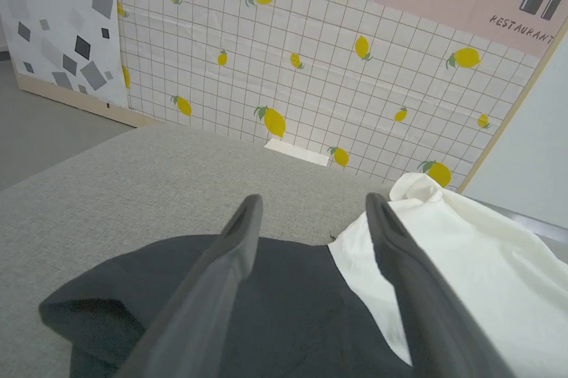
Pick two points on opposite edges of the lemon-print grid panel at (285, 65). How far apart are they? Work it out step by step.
Actual size ≈ 117.0 cm
Edge pixels: (119, 20), (499, 124)
Size in the image = √((499 - 119)² + (124 - 20)²) = 394 px
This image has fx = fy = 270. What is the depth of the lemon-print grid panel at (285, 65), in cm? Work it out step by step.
Depth = focal length · actual size / size in the image = 270 · 117.0 / 394 = 80.2 cm
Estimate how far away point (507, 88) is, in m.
0.682
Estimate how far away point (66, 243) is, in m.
0.207
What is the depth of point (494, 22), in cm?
62.3
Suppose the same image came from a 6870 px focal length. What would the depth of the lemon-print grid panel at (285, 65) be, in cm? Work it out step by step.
Depth = focal length · actual size / size in the image = 6870 · 117.0 / 394 = 2040.1 cm
